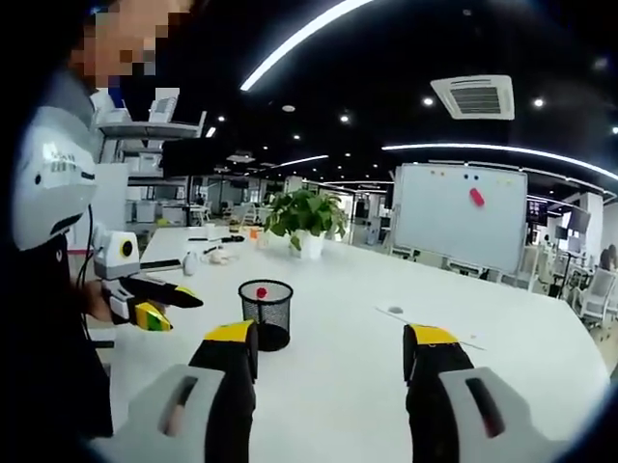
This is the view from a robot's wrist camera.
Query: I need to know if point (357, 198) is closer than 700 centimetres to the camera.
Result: Yes.
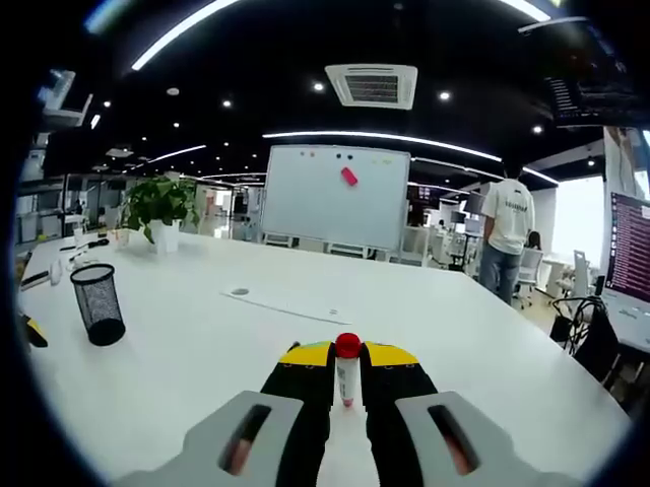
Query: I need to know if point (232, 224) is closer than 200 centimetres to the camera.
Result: No.
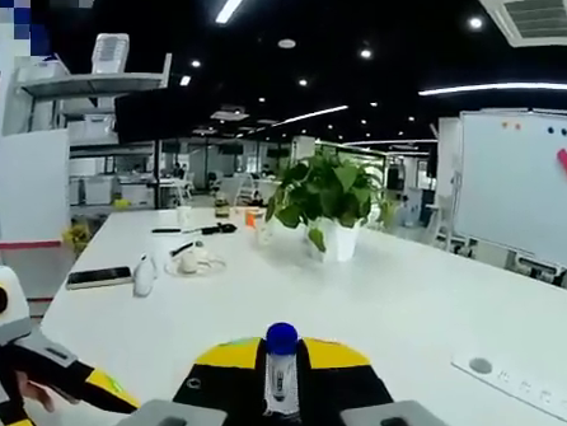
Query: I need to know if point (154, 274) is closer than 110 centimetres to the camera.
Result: Yes.
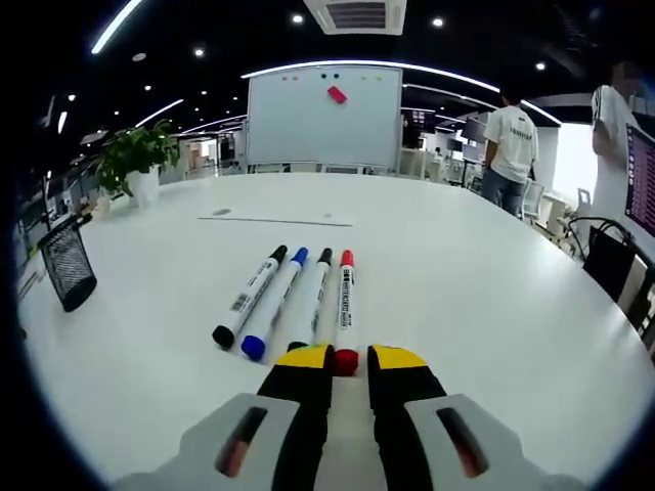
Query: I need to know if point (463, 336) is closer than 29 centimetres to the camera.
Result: Yes.
